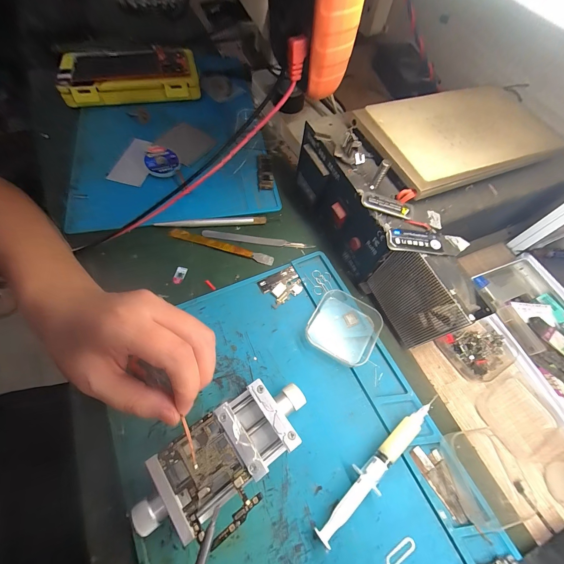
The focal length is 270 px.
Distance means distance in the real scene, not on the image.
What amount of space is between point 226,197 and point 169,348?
0.23 m

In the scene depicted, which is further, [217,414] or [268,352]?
[268,352]

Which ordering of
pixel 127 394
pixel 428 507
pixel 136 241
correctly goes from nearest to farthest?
pixel 127 394 < pixel 428 507 < pixel 136 241

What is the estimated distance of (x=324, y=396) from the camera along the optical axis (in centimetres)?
23.6

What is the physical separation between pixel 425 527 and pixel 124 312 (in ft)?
0.89

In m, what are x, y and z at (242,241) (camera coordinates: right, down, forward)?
(-0.047, -0.047, 0.310)

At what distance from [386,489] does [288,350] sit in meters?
0.13

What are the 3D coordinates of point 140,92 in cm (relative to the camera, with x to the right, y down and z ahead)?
(-20.5, -27.2, 38.6)

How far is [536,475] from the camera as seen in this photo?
0.746ft

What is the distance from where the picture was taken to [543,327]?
287mm

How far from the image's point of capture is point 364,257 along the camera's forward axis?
26.5 cm

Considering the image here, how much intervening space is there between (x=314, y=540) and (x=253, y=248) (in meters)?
0.26

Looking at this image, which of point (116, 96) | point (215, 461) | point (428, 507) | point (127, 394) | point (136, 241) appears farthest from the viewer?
point (116, 96)

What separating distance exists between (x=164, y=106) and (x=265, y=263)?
1.009ft

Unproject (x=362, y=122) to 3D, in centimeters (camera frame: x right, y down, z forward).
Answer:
(7.5, -15.1, 26.0)

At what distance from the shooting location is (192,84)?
394mm

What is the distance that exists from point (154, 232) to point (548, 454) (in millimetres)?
440

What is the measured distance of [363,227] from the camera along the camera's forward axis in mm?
245

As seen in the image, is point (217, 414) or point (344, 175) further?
point (344, 175)

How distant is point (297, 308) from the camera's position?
0.899 ft

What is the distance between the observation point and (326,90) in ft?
0.69

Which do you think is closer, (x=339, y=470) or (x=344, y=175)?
(x=339, y=470)

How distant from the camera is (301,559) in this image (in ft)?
0.60
